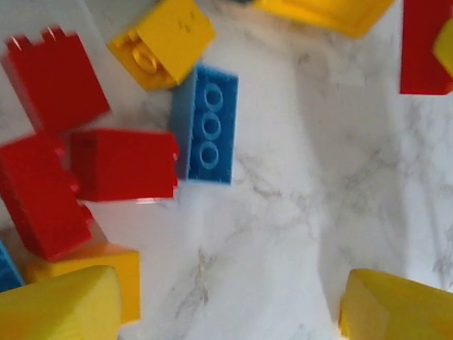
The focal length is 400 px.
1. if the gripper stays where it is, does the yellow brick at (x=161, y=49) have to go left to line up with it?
no
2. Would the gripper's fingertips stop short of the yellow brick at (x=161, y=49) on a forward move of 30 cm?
no
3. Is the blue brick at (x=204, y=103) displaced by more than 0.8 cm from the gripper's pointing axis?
yes
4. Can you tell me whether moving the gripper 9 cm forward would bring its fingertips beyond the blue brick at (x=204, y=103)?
no
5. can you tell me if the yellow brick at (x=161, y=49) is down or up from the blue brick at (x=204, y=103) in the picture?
up
